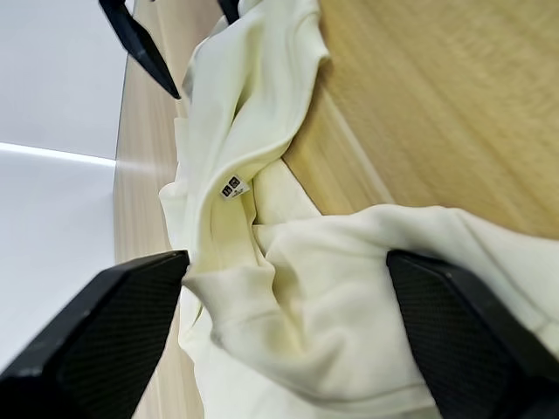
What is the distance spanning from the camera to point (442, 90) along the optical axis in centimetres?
8.4

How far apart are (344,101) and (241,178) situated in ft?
0.207

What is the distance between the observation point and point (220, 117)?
154 millimetres

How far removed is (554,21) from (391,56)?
4.6cm

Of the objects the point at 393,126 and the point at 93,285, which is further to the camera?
the point at 393,126

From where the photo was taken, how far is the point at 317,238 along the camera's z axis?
10.9cm

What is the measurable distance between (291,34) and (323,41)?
2.0cm

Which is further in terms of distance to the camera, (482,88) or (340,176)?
(340,176)

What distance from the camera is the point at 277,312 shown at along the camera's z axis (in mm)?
100

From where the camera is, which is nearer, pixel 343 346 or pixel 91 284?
pixel 91 284

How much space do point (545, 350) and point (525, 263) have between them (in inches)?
0.99

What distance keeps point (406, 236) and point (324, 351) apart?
0.153 feet

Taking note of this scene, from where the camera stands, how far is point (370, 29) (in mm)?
104

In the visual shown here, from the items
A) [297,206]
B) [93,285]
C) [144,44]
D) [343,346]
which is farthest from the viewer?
[144,44]

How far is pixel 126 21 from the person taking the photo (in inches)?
6.96

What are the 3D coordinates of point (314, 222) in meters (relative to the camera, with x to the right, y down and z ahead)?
(0.013, -0.003, 0.112)

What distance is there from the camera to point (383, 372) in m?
0.083

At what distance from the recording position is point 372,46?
103mm

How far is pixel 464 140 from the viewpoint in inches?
3.10

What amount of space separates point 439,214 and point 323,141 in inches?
2.44

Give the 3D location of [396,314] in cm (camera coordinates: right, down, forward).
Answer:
(3.5, 2.7, 8.3)

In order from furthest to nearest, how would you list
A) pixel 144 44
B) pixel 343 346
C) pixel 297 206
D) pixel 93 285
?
pixel 144 44, pixel 297 206, pixel 343 346, pixel 93 285

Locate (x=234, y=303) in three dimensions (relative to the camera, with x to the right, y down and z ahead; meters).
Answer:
(-0.018, 0.028, 0.099)
